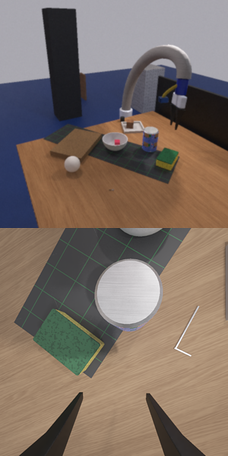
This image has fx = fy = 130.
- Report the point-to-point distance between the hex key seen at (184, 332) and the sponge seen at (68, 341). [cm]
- 20.7 centimetres
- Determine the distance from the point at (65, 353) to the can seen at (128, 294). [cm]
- 15.2 centimetres
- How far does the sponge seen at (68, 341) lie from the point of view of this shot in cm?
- 22.5 centimetres
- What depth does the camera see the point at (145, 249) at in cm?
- 23.6 centimetres
